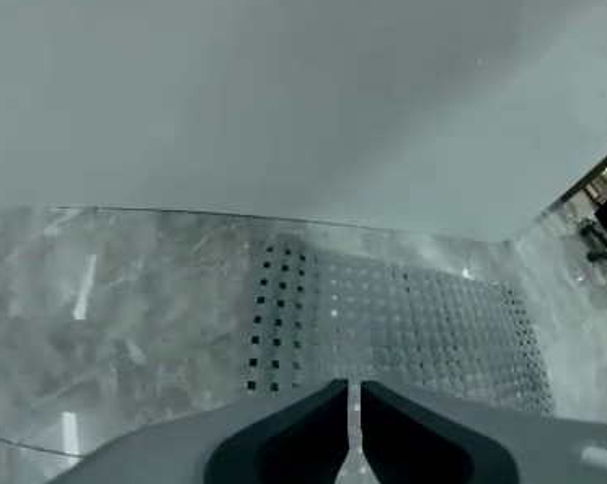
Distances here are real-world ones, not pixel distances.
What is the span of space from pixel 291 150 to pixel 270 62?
4.92 inches

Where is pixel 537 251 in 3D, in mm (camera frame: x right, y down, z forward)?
(870, 22, 669)

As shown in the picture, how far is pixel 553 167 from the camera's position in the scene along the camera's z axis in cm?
37.3

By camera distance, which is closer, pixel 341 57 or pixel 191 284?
pixel 341 57

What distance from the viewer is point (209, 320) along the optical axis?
13.05 inches

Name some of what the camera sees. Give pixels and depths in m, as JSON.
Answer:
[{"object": "mat", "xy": [392, 323], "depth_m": 0.378}]

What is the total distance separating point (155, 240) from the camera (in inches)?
14.98

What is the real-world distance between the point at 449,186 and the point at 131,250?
0.568 meters

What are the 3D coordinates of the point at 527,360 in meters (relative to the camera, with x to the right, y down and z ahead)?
(0.483, 0.262, 0.363)

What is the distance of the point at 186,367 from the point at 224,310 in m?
0.092

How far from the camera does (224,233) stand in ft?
1.369

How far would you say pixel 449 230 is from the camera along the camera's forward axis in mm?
535

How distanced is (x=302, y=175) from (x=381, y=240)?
0.216 metres

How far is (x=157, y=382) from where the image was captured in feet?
0.887

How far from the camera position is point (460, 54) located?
0.779ft

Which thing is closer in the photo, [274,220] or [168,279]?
[168,279]

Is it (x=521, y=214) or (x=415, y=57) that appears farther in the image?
(x=521, y=214)

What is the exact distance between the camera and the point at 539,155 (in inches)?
13.95
